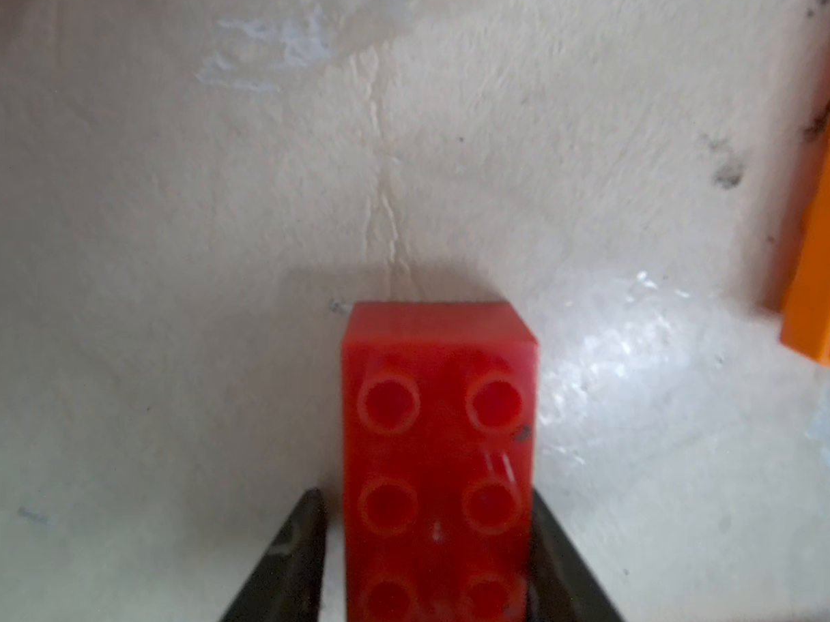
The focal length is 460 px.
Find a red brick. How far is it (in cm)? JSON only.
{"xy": [437, 408], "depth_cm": 6.9}
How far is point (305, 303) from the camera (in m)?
0.09
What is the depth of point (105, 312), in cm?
8.9
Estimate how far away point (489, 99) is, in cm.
8.4
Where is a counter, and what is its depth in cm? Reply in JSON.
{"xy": [72, 274], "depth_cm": 8.8}
